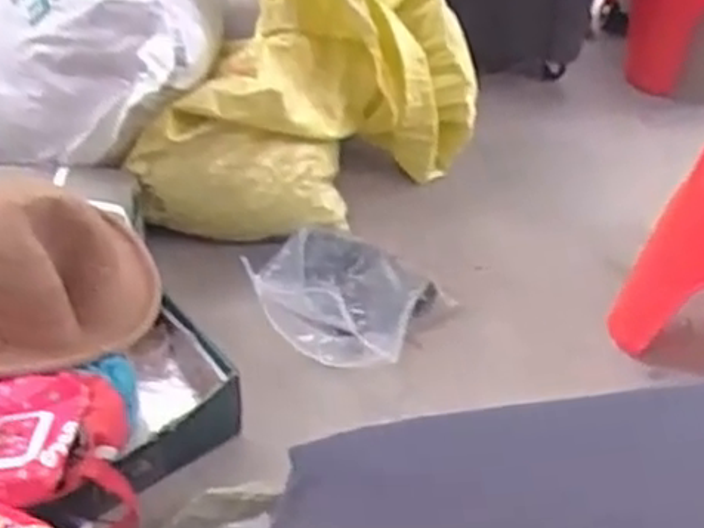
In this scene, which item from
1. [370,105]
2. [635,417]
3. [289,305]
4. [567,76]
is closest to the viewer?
[635,417]

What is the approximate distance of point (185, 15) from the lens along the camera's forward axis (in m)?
1.17

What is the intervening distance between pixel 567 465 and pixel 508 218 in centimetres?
91.3

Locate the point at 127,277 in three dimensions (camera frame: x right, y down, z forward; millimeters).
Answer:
(-257, 15, 1118)

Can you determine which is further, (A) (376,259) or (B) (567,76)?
(B) (567,76)

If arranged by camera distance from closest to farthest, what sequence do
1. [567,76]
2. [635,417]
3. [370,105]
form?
[635,417]
[370,105]
[567,76]

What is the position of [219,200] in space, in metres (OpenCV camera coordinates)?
(-0.177, -0.085, 1.296)

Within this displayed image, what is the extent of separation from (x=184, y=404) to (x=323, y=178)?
0.41 m

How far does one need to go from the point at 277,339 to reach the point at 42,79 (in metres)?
0.44

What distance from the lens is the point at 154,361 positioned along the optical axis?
1.12 meters

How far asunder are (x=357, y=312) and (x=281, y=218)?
189 millimetres

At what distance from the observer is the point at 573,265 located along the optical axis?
4.712 ft

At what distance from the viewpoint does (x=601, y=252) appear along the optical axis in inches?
57.06

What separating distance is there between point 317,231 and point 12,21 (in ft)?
1.54

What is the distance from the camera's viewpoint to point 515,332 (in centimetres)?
140.2

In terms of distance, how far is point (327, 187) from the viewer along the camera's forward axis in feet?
4.32

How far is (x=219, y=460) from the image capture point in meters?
1.08

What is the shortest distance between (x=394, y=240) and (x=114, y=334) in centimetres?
45.6

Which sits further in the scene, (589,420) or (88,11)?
(88,11)

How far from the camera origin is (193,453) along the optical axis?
1063mm

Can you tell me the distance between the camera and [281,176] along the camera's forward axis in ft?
4.35

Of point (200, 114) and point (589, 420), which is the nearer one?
point (589, 420)

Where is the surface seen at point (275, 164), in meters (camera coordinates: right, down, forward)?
(-0.104, -0.135, 1.318)
